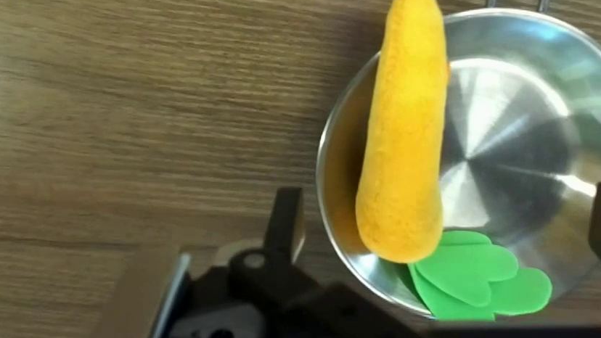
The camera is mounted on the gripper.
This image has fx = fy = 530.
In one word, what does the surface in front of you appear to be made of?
Wood
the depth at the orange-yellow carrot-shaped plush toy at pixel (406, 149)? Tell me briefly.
I'd estimate 7.4 in.
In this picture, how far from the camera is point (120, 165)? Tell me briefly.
I'd estimate 10.2 in.
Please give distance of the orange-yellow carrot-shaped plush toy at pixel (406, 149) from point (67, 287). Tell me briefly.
About 7.6 in.
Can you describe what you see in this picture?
A yellow-orange, carrot-shaped plush toy and flat green leaf-shaped pieces are in a round silver metal pan on a wooden surface, with part of my dark gripper in view.
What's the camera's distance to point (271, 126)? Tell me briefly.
Its depth is about 9.8 in.
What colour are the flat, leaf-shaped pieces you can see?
Bright green
